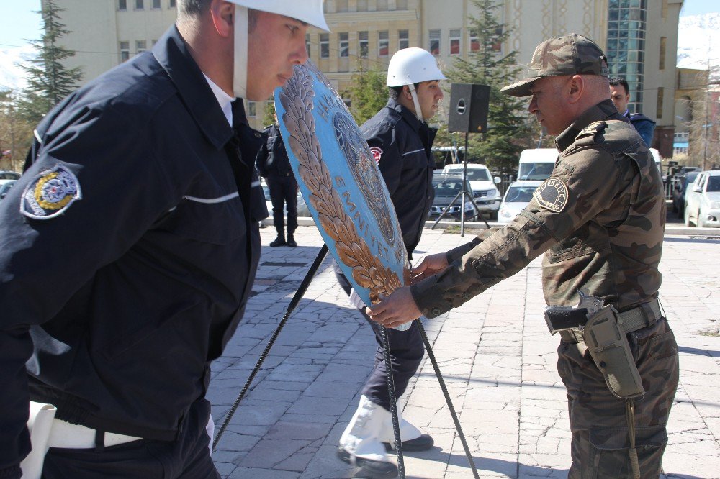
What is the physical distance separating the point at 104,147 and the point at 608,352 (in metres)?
1.78

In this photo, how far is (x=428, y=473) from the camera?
3.68m

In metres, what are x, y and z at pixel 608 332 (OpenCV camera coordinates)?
(0.84, 0.32, 2.32)

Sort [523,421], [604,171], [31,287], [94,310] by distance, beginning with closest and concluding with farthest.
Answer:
[31,287] → [94,310] → [604,171] → [523,421]

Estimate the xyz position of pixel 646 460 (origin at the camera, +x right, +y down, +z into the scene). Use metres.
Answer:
(0.99, 0.77, 2.37)

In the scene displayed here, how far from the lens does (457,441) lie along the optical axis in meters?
4.11

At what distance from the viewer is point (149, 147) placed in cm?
137

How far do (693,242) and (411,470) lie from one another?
10.8 metres

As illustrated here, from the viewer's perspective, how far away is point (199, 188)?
1469 mm

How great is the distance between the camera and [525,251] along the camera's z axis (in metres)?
2.38

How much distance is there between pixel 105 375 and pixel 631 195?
1794 millimetres

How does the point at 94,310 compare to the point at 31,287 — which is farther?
the point at 94,310

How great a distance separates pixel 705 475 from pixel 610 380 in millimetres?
1774

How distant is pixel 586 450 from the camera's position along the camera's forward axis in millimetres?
2447

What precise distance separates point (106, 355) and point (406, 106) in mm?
2847

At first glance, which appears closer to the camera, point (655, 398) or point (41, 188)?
point (41, 188)

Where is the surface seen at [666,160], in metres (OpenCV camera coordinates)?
(25.23, -6.49, 56.31)

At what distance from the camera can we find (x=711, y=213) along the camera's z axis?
16422 mm

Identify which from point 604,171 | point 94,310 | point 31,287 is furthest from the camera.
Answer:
point 604,171

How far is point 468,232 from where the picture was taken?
14234 millimetres

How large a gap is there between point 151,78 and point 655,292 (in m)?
1.92

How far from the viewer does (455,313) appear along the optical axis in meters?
7.29

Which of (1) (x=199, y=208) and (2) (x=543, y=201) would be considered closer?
(1) (x=199, y=208)
